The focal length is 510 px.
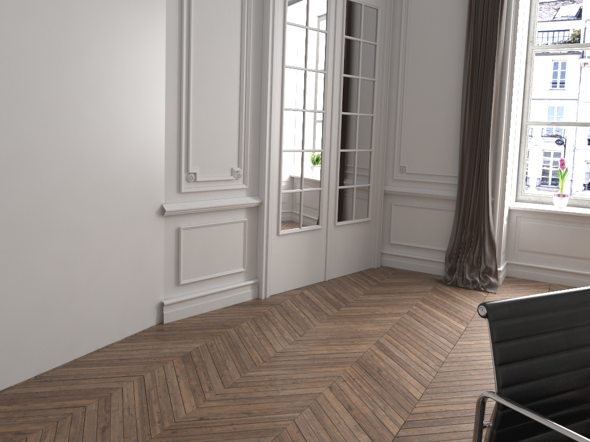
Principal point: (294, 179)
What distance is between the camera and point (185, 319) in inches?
140

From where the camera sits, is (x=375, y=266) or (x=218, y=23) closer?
(x=218, y=23)

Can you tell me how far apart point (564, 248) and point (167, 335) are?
3603 mm

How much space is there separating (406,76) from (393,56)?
0.81 ft

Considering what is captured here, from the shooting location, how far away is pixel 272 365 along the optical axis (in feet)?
9.50

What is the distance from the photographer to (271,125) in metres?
3.92

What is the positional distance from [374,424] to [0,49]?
2.47 metres

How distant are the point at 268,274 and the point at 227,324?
663 mm

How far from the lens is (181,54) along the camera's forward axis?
3.40m

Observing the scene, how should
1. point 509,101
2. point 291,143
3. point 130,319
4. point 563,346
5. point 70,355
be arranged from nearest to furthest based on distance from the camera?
point 563,346
point 70,355
point 130,319
point 291,143
point 509,101

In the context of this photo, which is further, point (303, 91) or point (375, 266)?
point (375, 266)

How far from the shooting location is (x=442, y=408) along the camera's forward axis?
250 centimetres

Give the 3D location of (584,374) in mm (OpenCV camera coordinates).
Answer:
(754, 508, 1326)

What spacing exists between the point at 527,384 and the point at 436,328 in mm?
2382

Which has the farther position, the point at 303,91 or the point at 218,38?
the point at 303,91

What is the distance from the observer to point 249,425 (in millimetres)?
2308

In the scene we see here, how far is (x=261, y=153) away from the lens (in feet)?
12.9

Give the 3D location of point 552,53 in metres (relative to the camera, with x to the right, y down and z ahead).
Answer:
(3.75, -1.84, 7.40)

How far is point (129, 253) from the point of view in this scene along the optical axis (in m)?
3.19

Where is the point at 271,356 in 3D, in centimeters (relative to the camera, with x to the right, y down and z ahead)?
(-14, 105, 301)

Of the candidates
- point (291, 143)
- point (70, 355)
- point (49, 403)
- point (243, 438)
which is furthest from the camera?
point (291, 143)

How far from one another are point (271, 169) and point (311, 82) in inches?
33.0

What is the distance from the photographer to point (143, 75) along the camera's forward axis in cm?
318
